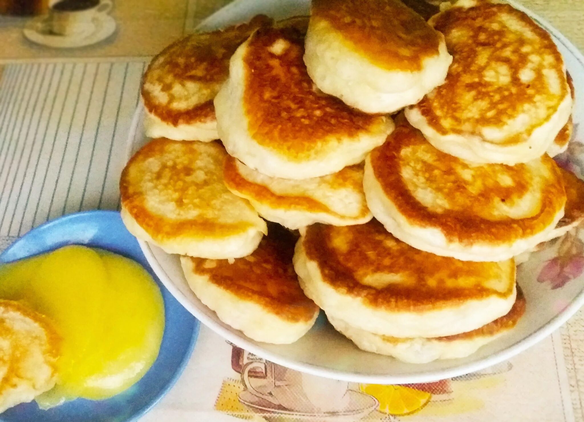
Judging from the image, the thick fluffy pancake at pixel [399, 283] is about 9cm long.
